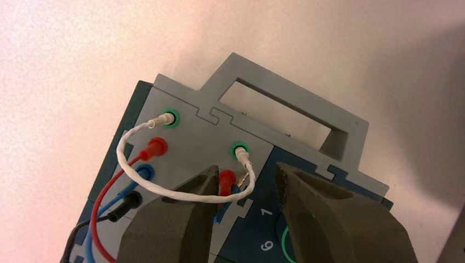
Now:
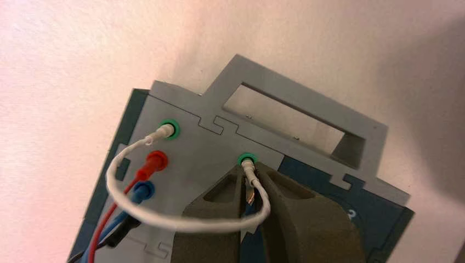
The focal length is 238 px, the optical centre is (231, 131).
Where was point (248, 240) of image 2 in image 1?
[239, 224]
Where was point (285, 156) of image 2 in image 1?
[274, 146]
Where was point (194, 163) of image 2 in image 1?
[191, 150]
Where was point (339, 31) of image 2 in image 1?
[330, 37]
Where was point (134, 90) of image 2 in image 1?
[139, 81]
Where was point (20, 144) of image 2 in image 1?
[29, 133]
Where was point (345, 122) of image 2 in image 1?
[331, 117]
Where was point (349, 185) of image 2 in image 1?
[332, 175]
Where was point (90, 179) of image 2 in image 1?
[93, 169]
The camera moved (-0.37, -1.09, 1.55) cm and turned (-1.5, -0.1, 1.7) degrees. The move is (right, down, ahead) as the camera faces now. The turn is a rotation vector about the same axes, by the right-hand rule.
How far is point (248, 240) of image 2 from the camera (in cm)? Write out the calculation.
Same point in image 1: (239, 224)
Lens distortion: small
Corrected for the turn = (239, 224) rotated by (1.5, 0.1, -1.7) degrees = (242, 217)
Shift in y = 217 - 240 = -23 px
Pixels from centre = 217 - 131 = 86 px
Depth = (focal length × move down - pixels from centre × move ahead) / shift = (238 × (-1.09) - 86 × 1.55) / (-23) = (-259.42 - 133.3) / (-23) = -392.72 / (-23) = 17.1 cm
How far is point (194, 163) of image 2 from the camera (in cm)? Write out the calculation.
Same point in image 1: (191, 150)
Lens distortion: small
Corrected for the turn = (191, 150) rotated by (1.5, 0.1, -1.7) degrees = (192, 145)
Shift in y = 145 - 163 = -18 px
Pixels from centre = 145 - 131 = 14 px
Depth = (focal length × move down - pixels from centre × move ahead) / shift = (238 × (-1.09) - 14 × 1.55) / (-18) = (-259.42 - 21.7) / (-18) = -281.12 / (-18) = 15.6 cm
